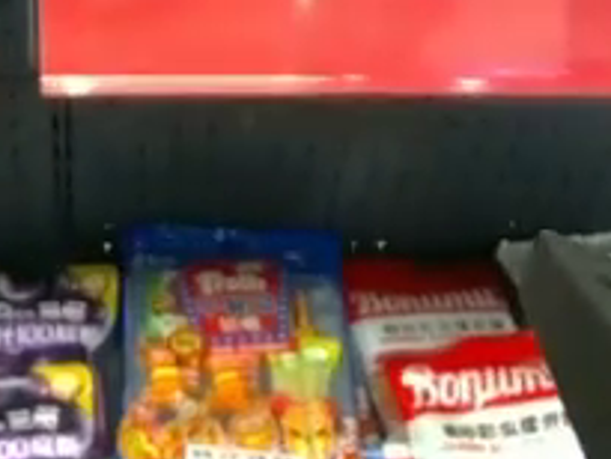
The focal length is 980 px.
For the point at 198,421 and the point at 585,308, which is farther from the camera?
The point at 198,421
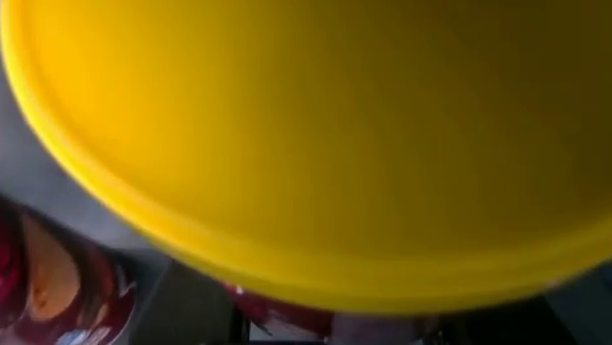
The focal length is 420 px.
For the point at 39,157 and the point at 1,222, which is farther from the camera?
The point at 39,157
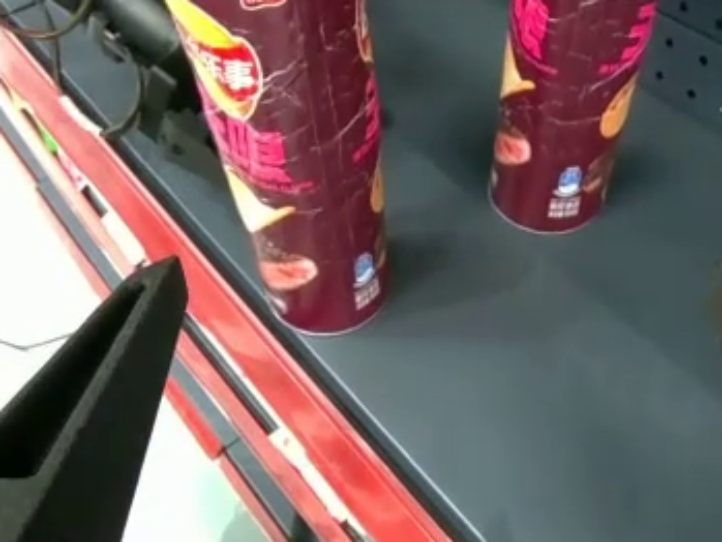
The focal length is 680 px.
For the point at 526,392 and the point at 216,294, which is farther from the camera?
The point at 216,294
